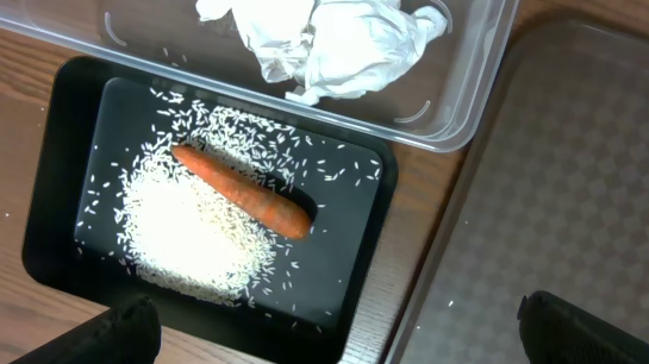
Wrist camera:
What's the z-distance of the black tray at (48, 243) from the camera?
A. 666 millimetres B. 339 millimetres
B
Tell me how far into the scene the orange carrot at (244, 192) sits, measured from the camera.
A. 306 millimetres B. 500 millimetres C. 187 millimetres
A
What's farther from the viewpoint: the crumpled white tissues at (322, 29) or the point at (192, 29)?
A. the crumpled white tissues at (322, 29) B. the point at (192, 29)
B
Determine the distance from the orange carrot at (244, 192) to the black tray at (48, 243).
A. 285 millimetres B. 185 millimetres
B
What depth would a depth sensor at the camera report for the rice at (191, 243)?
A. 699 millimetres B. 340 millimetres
B
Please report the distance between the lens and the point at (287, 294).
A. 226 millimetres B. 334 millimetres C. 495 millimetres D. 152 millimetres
B
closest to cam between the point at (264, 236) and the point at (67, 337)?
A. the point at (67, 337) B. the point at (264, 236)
A
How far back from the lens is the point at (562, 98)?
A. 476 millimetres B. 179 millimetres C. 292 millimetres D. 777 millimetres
C
